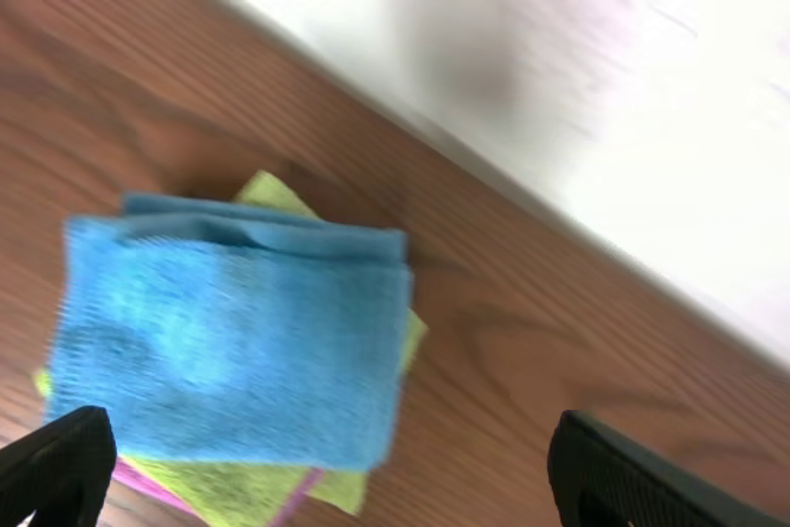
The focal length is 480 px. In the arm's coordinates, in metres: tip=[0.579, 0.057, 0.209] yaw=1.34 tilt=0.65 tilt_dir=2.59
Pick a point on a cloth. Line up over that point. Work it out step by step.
Cloth: pixel (237, 492)
Spot straight below the gripper: (256, 376)
Error right in the image ≈ -0.006 m
Error up in the image ≈ -0.059 m
Image right, in the arm's axes = (cos(yaw), sin(yaw)) = (cos(1.34), sin(1.34)) = (0.229, 0.973)
Image up, in the arm's axes = (-sin(yaw), cos(yaw)) = (-0.973, 0.229)
Move = error right · image right + error up · image up = -0.006 · (0.229, 0.973) + (-0.059) · (-0.973, 0.229) = (0.056, -0.019) m
Target = tip + move = (0.579, 0.057) + (0.056, -0.019) = (0.635, 0.038) m
Distance to move = √(0.056² + (-0.019)²) = 0.059 m
Lined up to begin with (within 0.02 m)? 0.059 ≥ 0.02, so no
